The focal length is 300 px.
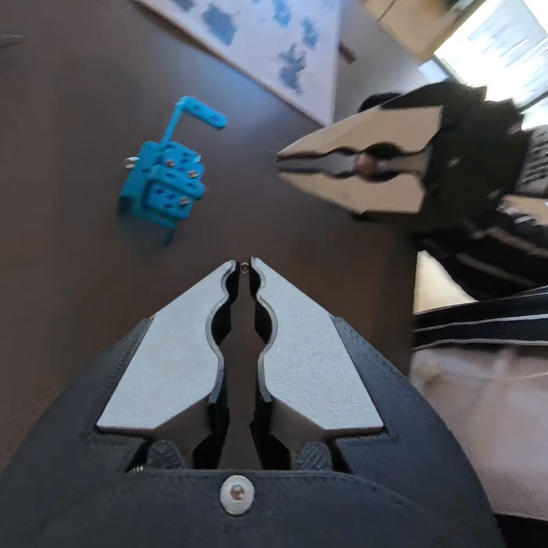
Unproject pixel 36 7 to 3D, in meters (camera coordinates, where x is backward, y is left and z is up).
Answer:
(-0.190, 0.159, 0.176)

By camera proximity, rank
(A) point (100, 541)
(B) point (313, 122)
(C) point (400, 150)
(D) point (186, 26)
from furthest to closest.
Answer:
(B) point (313, 122)
(D) point (186, 26)
(C) point (400, 150)
(A) point (100, 541)

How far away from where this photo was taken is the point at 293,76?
1.062 feet

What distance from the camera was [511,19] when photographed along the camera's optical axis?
2.749 metres

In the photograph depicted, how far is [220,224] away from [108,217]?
0.236 ft

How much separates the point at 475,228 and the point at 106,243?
12.92 inches

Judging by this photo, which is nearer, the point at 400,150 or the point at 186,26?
the point at 400,150

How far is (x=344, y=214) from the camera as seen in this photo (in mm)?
289

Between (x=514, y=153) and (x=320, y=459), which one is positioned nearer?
(x=320, y=459)

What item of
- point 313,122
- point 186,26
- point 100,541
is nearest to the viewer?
point 100,541

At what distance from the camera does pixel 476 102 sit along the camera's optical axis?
0.201 metres

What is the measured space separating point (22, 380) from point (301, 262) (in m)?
0.186

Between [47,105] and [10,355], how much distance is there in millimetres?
149

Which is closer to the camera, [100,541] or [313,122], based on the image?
[100,541]

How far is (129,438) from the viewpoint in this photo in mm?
58

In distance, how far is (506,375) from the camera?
0.693ft

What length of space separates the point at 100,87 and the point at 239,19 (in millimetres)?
187

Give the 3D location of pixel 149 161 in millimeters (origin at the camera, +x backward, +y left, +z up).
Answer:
(-163, 71, 62)

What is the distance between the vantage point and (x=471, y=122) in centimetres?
20.4

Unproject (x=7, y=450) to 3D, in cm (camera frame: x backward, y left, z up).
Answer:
(-10.9, 11.1, -7.4)

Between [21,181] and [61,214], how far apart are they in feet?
0.083

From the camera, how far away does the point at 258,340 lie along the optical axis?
19.2 centimetres

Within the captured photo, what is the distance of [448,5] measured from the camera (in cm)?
268.3
